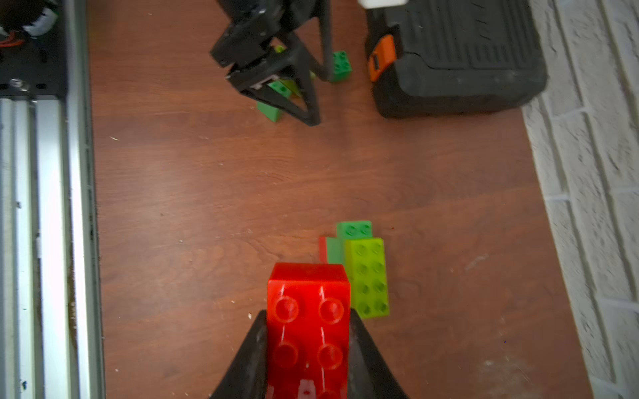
Query: 5.1 cm — is the glossy red brick located at <308, 283> closer than that to the camera? (yes/no)
Result: no
Query: If I drew a straight line from the glossy red brick located at <308, 283> to point <465, 123>, how long would it be (cm)? Round it. Just the number.
Result: 45
Query: Checking: how far is point <399, 338> from my camera right now (cm)? Round it. Just the number.
Result: 32
Query: Please tell me the depth of point <398, 73> as seen from the camera. (in cm) Round it. Just the number.
Result: 30
Query: What depth does the camera see point <465, 123> at (cm)? Round it. Just the number.
Result: 40
Query: Does point <477, 290> or point <52, 216> sit farther from the camera?
Result: point <477, 290>
Query: Report the depth value at point <80, 135>. (in cm) Round it. Just the number.
Result: 26
Query: What's the z-distance of point <200, 123> from the camera (cm)? Round it. Just the number.
Result: 29
